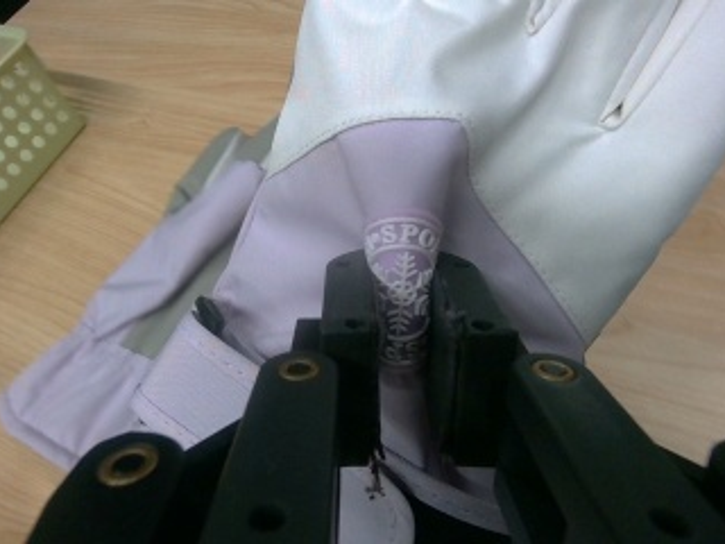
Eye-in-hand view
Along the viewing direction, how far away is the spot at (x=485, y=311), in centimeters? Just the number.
8.1
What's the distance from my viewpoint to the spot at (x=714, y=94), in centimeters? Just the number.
9.8
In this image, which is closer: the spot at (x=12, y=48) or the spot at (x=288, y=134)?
spot at (x=288, y=134)
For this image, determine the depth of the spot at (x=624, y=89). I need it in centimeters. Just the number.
9.9
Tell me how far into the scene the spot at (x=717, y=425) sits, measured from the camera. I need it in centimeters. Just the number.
21.6
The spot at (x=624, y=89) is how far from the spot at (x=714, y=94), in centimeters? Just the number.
1.7
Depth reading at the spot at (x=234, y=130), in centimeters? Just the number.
35.0
